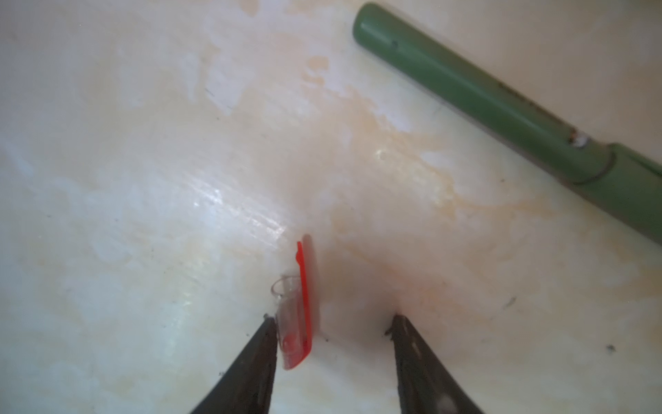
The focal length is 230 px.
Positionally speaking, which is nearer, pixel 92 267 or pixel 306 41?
pixel 306 41

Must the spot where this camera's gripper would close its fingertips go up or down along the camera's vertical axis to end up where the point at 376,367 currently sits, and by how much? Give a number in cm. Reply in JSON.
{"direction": "down", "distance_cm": 2.1}

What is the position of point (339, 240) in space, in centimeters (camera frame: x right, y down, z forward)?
(0.2, 1.6, 8.9)

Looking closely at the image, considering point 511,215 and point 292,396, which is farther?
point 292,396

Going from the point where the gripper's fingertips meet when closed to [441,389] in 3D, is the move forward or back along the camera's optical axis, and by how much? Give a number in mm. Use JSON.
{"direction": "back", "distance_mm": 35}

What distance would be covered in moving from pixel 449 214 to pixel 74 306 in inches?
6.55

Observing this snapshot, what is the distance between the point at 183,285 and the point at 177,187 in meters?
0.04

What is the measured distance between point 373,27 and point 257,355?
9.6cm

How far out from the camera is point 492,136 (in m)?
0.08

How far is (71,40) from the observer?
3.06 inches

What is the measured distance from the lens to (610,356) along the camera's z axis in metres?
0.09

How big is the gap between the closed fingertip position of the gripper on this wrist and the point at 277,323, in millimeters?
23

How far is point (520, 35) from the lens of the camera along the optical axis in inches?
2.73

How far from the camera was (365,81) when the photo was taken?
0.07m

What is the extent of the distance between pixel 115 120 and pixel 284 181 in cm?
6.4

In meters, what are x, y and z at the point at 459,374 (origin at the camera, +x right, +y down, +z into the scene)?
(0.054, 0.072, 0.101)

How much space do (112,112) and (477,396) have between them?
183 millimetres

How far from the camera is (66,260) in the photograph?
99 mm

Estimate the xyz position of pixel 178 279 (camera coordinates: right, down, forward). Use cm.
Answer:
(-6.6, 3.3, 9.8)

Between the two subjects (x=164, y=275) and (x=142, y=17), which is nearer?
(x=142, y=17)

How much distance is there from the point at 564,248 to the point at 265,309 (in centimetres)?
11.7

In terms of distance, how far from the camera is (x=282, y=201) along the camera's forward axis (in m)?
0.09

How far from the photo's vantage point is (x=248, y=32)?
0.242ft

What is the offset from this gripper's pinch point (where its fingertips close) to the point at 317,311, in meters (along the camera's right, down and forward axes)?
(-0.006, -0.005, 0.003)

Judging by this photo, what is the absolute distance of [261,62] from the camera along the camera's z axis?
0.248ft
